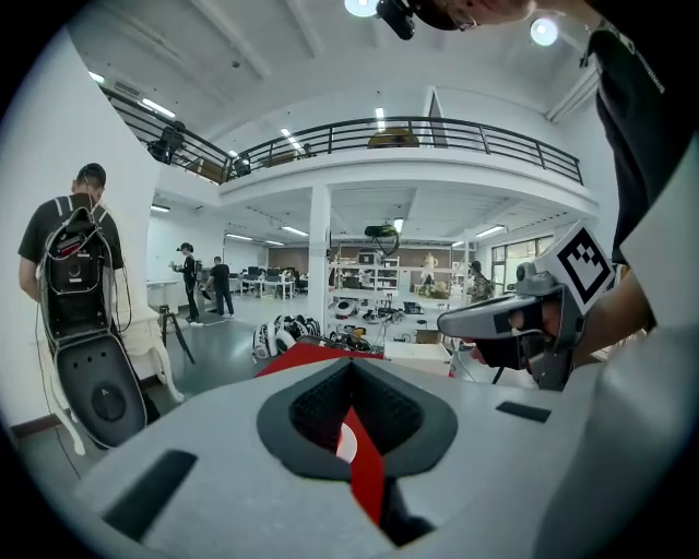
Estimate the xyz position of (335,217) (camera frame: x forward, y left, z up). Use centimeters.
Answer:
(452.6, 41.0, 170.5)

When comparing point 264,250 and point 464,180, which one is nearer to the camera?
point 464,180

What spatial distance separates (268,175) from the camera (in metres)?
2.408

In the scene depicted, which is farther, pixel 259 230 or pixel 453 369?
pixel 259 230

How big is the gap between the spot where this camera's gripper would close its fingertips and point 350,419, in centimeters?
39.6

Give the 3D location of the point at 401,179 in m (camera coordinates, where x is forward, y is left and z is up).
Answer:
(2.019, -0.701, 1.349)

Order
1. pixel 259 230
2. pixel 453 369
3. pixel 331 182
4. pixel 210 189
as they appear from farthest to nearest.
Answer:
1. pixel 259 230
2. pixel 210 189
3. pixel 331 182
4. pixel 453 369

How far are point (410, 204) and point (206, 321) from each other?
5012 millimetres

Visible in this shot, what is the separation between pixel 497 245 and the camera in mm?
4703

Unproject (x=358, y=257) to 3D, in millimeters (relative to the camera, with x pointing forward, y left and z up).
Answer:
(2487, -129, 312)

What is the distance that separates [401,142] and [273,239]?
16.160ft

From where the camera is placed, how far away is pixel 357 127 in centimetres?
239.5

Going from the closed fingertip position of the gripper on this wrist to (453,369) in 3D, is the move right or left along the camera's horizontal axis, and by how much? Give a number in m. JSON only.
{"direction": "right", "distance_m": 1.235}

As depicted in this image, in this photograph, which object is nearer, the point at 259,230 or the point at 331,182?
the point at 331,182

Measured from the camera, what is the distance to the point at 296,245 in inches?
231.48

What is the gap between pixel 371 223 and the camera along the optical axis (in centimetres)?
506.3

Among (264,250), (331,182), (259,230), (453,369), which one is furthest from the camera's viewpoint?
(264,250)

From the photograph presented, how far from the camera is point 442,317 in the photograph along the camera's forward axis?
171 mm

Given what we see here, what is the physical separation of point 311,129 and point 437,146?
2.245m

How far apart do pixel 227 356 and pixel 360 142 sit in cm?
386.0

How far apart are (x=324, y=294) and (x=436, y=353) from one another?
2010 mm

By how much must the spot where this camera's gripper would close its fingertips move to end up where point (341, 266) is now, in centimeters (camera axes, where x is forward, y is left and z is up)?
(223.8, 13.6, 20.6)

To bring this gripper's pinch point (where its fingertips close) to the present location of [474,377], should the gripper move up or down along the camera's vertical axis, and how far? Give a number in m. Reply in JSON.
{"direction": "down", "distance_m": 1.079}

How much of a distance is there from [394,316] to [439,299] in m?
0.679

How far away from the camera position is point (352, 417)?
0.355 metres

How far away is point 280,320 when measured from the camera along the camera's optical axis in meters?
2.129

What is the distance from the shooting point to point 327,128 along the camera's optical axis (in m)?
2.354
